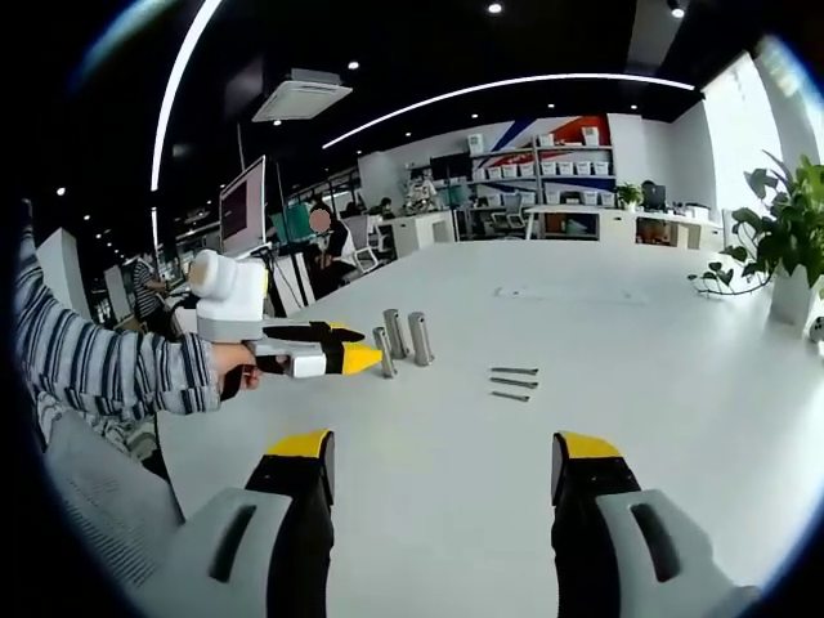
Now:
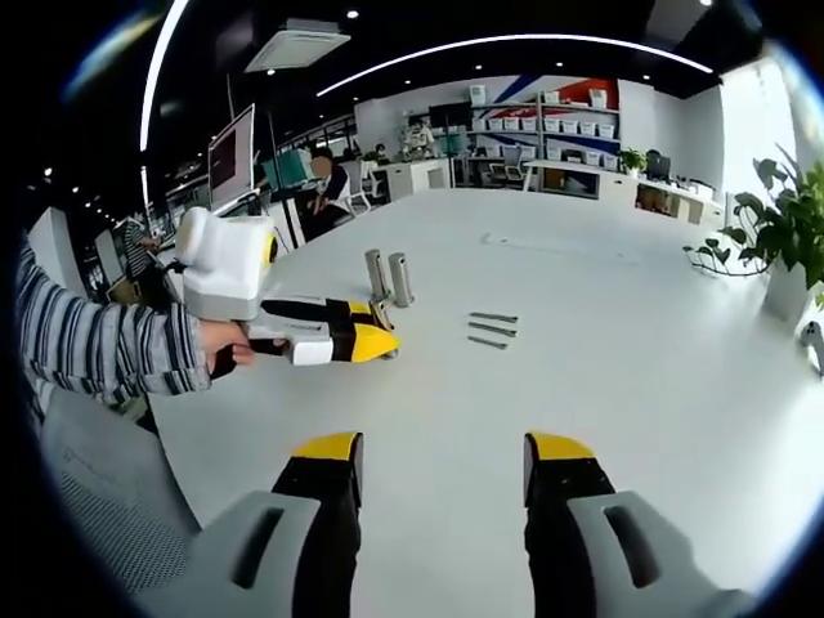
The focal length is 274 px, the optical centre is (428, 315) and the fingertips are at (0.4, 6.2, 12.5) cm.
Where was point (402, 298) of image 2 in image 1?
[422, 357]
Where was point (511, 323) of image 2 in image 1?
[532, 376]
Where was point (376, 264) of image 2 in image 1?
[395, 324]
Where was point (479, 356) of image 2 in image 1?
[502, 409]
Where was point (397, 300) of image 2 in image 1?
[417, 359]
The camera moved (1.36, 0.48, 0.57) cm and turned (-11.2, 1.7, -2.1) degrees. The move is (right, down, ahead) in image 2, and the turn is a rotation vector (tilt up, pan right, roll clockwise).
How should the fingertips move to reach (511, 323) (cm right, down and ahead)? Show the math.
Same point in image 1: (532, 376)
Lens distortion: small
Without the rotation = (532, 376) rotated by (11.2, -1.7, 2.1) degrees = (519, 325)
Parallax in x = 519 - 511 = 8 px, too small to triangulate
Depth ≈ 28.3 cm
Right of the camera ≈ 8.9 cm
Down from the camera ≈ 0.9 cm
Offset = (right, down, depth) - fingertips = (8.9, 0.9, 28.3) - (0.4, 6.2, 12.5) = (8.5, -5.3, 15.8) cm
Between the fingers? no
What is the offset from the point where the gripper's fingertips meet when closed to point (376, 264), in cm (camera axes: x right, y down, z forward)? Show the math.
Same point in image 1: (395, 324)
Lens distortion: too large to triangulate
Depth ≈ 32.9 cm
Right of the camera ≈ -6.4 cm
Down from the camera ≈ -6.3 cm
Offset = (right, down, depth) - fingertips = (-6.4, -6.3, 32.9) - (0.4, 6.2, 12.5) = (-6.8, -12.5, 20.4) cm
Between the fingers? no
